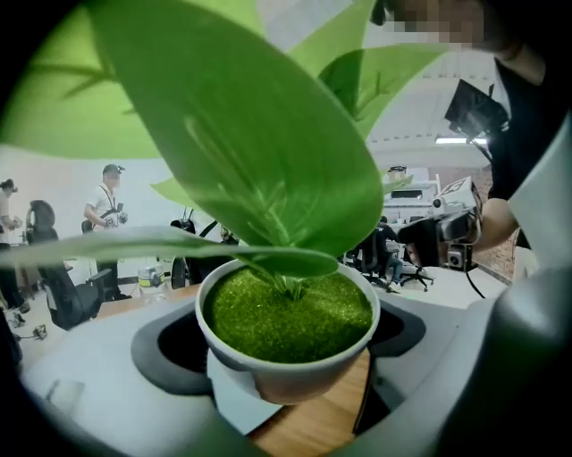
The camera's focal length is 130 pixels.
### I'd like to know the distance between the spot at 363,270 and the spot at 167,209. (in m) No need to be exact.
3.3 meters.

### How far off is the spot at 388,287 from whoever took this picture in m? No need to be exact.
1.6 meters.

### How far back is the spot at 368,144 relative to the spot at 167,202, as seen by the camera in m? No need to be exact.
0.6 meters.

### closer to camera: the spot at 176,205 or the spot at 389,238?
The spot at 389,238.

